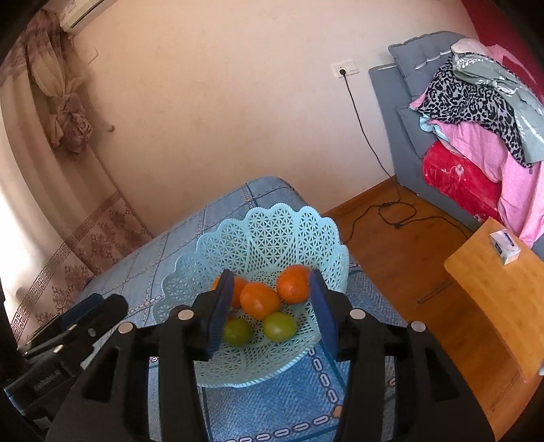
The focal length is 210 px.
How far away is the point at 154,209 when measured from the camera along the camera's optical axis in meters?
1.14

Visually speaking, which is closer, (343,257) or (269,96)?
(343,257)

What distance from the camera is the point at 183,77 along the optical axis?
0.83 meters

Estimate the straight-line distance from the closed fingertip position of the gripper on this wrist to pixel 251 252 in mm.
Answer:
149

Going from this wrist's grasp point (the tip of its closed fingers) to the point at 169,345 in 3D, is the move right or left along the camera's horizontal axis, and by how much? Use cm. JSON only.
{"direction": "left", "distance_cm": 3.6}

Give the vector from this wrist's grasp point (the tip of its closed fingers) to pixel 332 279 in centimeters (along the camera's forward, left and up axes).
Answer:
(4.4, -5.4, -1.3)

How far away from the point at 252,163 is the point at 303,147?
309 mm

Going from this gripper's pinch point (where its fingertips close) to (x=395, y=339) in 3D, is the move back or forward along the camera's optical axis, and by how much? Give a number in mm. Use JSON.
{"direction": "back", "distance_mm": 67}

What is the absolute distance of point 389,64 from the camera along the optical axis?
0.87 meters

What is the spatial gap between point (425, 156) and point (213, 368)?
1.35m

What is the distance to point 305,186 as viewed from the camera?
4.146 ft

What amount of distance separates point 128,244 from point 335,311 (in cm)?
130.7

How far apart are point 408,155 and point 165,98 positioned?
1485 mm

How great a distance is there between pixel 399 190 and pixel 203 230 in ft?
4.71

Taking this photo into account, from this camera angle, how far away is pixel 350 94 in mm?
1025

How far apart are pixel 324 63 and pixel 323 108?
29.3 centimetres

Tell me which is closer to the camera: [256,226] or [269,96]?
[256,226]

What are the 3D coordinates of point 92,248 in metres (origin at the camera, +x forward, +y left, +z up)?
(0.700, 0.815, -0.113)

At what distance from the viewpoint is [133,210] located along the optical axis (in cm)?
110.7

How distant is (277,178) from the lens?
47.7cm

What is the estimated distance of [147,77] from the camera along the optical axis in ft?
2.52

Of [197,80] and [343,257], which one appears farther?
[197,80]

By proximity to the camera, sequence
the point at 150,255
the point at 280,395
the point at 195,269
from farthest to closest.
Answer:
the point at 150,255 > the point at 195,269 > the point at 280,395

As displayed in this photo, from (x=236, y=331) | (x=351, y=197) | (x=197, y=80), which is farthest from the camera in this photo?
(x=351, y=197)

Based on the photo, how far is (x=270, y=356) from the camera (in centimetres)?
15.3

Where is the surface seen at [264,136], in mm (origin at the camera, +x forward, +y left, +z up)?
(1075, 29, 474)

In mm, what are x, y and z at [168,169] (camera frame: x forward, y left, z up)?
(1049, 566, 300)
